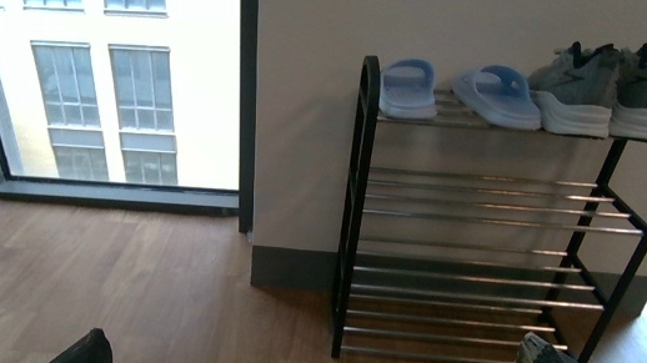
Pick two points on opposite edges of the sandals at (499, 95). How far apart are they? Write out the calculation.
Actual size: about 11.6 cm
Endpoints: (453, 90), (532, 100)
Apparent size = sqrt((532 - 453)^2 + (100 - 90)^2) = 80 px
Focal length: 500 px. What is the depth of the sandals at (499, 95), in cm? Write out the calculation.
Distance from the camera = focal length * actual size / apparent size = 500 * 11.6 / 80 = 72.5 cm
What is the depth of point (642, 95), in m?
0.66
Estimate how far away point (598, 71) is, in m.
0.67
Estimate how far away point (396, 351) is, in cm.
96.7
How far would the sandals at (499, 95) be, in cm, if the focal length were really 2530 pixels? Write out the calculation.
Distance from the camera = focal length * actual size / apparent size = 2530 * 11.6 / 80 = 366.9 cm
